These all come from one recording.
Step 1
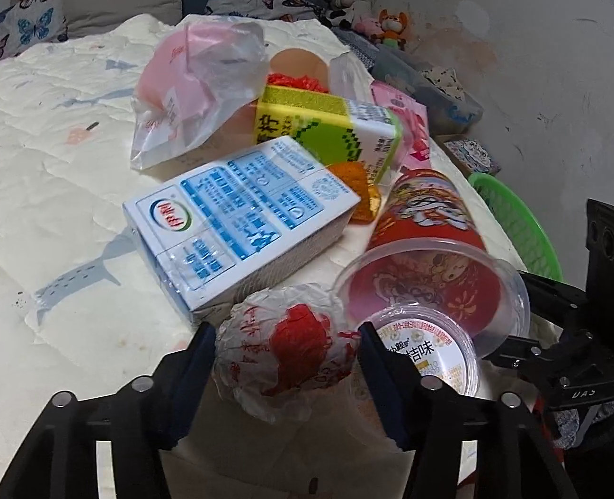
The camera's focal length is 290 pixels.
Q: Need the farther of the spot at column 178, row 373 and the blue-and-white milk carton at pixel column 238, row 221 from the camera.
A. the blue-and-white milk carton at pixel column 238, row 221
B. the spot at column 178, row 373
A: A.
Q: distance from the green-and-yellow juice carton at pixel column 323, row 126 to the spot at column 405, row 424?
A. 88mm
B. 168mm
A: B.
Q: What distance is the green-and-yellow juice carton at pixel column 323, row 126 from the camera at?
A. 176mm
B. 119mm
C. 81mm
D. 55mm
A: A.
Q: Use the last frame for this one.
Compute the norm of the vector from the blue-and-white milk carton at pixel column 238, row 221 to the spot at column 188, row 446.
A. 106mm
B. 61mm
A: A.
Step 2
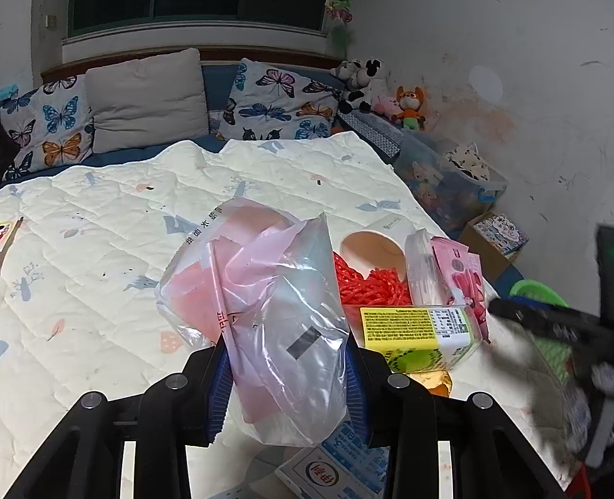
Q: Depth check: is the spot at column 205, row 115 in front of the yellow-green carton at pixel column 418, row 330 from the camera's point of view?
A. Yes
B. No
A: B.
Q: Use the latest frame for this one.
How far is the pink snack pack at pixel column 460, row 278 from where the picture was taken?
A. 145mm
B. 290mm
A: B.
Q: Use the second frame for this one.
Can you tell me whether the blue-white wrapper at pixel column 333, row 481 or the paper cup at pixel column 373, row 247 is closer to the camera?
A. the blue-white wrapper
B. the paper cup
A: A.
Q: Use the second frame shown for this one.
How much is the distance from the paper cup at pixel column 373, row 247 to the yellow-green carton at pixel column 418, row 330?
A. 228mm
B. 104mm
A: B.
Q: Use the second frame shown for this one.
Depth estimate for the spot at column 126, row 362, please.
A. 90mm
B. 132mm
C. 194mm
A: C.
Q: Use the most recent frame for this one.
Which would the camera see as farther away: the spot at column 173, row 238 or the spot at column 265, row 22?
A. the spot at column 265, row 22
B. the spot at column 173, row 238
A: A.
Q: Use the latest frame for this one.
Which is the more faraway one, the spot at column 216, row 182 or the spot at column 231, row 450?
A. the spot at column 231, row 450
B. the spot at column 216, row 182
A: B.
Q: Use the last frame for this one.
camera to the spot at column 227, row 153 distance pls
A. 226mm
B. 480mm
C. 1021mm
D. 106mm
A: B.
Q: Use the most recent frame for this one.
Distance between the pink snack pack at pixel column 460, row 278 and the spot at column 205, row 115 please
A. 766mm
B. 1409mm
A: B.
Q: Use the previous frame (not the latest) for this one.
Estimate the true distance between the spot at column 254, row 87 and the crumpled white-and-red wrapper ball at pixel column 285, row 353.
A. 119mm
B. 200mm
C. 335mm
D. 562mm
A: A.
